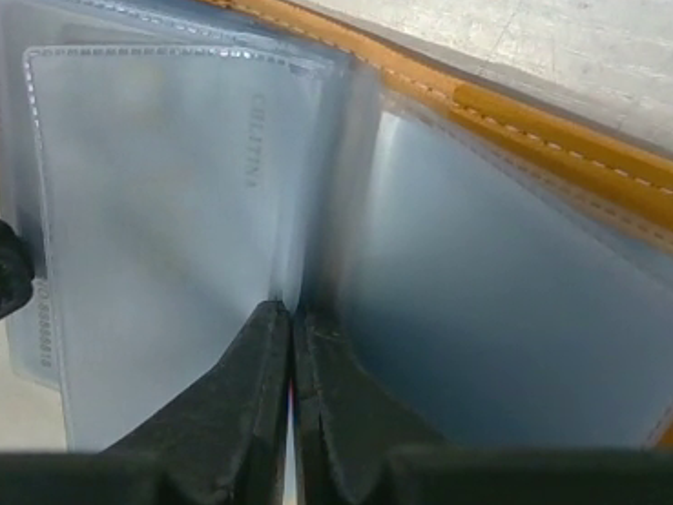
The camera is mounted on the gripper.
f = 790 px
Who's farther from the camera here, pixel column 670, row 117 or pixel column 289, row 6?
pixel column 289, row 6

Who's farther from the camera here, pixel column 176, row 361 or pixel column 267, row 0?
pixel column 176, row 361

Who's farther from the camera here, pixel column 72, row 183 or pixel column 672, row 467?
pixel column 72, row 183

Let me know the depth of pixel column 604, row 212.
4.5in

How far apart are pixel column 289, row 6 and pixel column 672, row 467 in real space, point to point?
4.2in

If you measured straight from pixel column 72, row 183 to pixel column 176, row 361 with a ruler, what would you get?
1.7in

